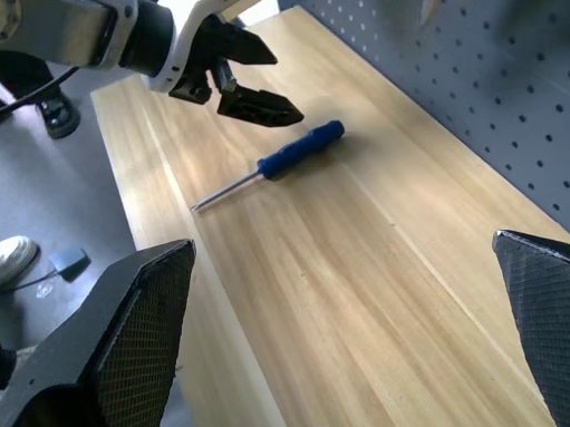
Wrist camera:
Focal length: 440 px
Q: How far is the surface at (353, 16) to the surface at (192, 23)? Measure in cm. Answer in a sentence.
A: I'd say 23.3 centimeters.
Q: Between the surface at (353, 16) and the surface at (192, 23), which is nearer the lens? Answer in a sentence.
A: It's the surface at (192, 23).
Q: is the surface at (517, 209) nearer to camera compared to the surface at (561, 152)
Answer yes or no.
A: No
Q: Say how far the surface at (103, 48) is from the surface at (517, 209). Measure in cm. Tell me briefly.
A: ~31.6 centimeters
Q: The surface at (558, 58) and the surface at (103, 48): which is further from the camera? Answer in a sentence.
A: It would be the surface at (103, 48).
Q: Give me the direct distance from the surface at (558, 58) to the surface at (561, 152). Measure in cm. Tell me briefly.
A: About 6.3 centimeters.
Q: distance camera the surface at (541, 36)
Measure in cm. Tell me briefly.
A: Maybe 25.8 centimeters.
